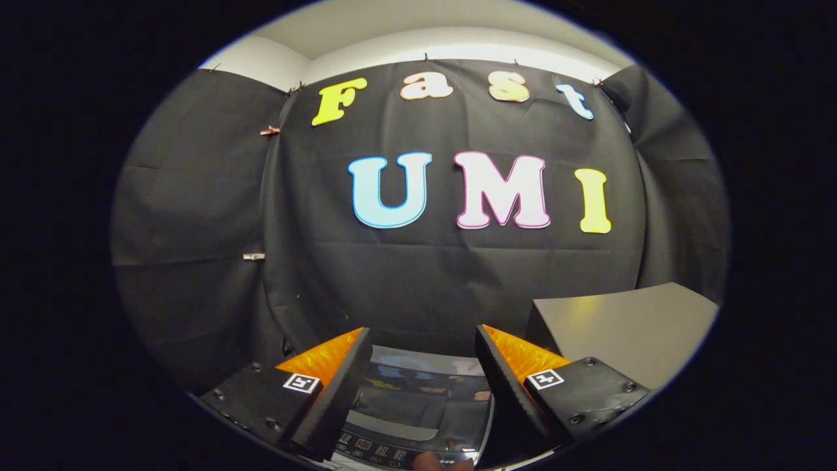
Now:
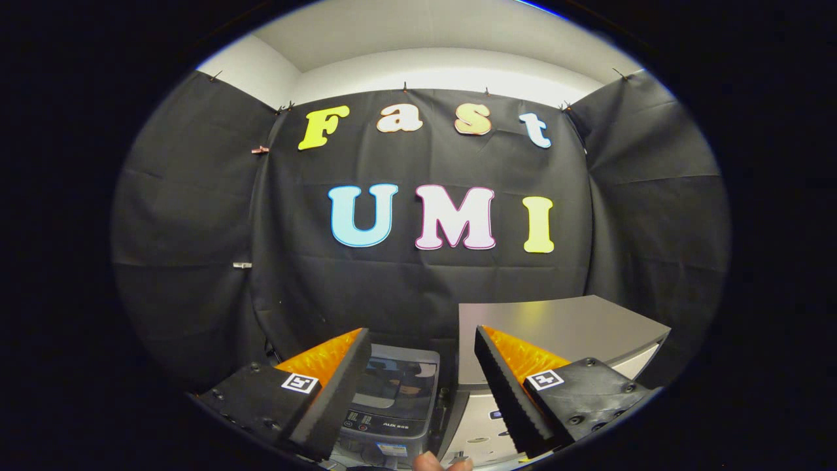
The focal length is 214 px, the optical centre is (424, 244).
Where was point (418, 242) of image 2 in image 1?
[461, 219]
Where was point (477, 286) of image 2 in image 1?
[529, 273]
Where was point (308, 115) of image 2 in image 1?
[322, 91]
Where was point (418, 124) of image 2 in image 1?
[448, 90]
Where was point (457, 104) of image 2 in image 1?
[488, 72]
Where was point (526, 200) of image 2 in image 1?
[578, 172]
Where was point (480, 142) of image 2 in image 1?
[520, 109]
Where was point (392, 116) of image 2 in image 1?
[416, 83]
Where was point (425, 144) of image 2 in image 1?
[458, 110]
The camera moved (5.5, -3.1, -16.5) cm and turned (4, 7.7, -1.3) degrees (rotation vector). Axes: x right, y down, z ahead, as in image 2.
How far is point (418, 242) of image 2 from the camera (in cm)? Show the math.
In image 1: (461, 219)
Lens distortion: small
With the camera's turn undone = (461, 219) rotated by (-4, -7.7, 1.3) degrees = (432, 235)
Shift in x = 432 − 418 = 14 px
Pixels from centre = 432 − 424 = 8 px
Depth = (focal length × move right − pixels from centre × move ahead) ÷ shift = (214 × 5.5 − 8 × (-16.5)) ÷ 14 = (1177 − (-132)) ÷ 14 = 1309 ÷ 14 = 93.5 cm
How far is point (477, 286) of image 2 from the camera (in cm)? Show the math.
In image 1: (529, 273)
Lens distortion: too large to triangulate
Depth by eye ≈ 93.0 cm
